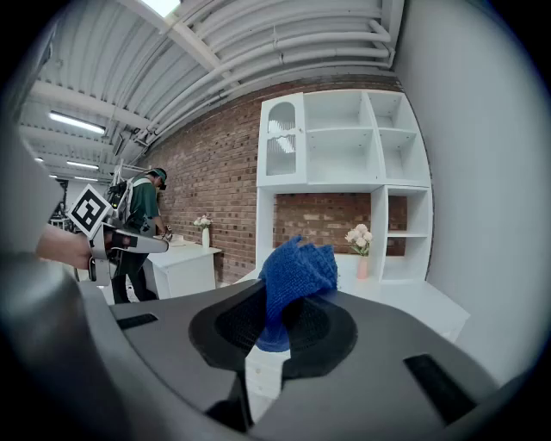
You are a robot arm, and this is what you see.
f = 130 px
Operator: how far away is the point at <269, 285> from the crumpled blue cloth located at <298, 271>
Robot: 2.5cm
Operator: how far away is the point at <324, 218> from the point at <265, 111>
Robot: 87.6cm
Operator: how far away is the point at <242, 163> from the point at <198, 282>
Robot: 116.6cm
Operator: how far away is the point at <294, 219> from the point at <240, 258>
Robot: 64.3cm
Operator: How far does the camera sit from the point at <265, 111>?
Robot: 76.8cm
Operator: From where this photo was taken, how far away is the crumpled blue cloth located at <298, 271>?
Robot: 7.9cm
